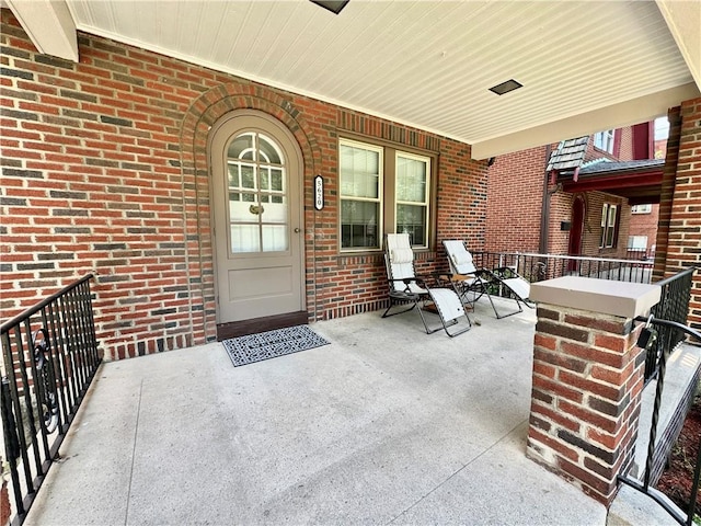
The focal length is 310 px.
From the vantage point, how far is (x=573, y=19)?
219 cm

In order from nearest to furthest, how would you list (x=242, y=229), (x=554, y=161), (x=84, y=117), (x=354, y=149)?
1. (x=84, y=117)
2. (x=242, y=229)
3. (x=354, y=149)
4. (x=554, y=161)

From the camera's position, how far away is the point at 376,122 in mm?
4008

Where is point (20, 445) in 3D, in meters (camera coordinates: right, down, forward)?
(-1.34, 0.74, 1.25)

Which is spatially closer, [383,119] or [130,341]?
[130,341]

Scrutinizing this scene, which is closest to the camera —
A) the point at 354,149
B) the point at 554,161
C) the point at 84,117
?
the point at 84,117

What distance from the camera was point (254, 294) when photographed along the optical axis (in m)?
3.28

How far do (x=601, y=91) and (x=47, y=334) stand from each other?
5177 mm

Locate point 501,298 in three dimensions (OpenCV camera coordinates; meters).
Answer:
(2.46, 0.58, 5.01)

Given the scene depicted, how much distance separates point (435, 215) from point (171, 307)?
3745 mm

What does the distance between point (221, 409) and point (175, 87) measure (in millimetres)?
2704

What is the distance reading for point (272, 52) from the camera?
2.62 meters

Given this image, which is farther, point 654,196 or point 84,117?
point 654,196

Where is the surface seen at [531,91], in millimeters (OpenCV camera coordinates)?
(1957, -1851, 3312)

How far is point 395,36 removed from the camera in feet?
7.86

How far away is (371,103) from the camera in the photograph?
369 cm

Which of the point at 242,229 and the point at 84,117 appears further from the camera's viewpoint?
the point at 242,229

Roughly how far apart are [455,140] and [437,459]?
4.68 metres

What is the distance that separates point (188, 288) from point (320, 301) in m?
1.44

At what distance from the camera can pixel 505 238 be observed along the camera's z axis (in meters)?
7.80

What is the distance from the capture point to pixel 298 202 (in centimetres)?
345

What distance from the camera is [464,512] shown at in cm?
125

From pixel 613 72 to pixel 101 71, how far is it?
450 centimetres
